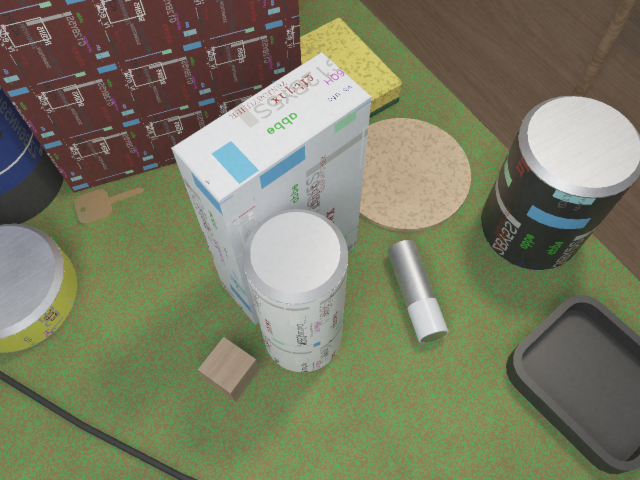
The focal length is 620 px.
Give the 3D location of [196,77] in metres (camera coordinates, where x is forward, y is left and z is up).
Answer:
(0.423, 0.084, 0.110)

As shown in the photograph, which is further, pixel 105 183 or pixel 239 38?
pixel 105 183

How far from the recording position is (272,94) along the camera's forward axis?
310mm

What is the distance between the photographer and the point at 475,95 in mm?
1550

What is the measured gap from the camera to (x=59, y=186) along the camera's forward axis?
48.3 centimetres

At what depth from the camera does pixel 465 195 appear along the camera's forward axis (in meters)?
0.476

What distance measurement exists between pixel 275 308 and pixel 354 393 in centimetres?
12.8

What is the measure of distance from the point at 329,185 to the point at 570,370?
21.0cm

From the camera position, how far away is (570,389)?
409mm

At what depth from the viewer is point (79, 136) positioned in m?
0.433

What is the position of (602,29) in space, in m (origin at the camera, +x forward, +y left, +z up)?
(1.648, -0.747, 0.557)

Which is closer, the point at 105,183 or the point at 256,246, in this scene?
the point at 256,246

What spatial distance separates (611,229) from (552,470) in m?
1.118

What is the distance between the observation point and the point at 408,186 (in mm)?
480

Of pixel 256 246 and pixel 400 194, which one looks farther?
pixel 400 194

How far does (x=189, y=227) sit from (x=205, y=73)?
116mm

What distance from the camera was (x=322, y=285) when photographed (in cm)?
30.3
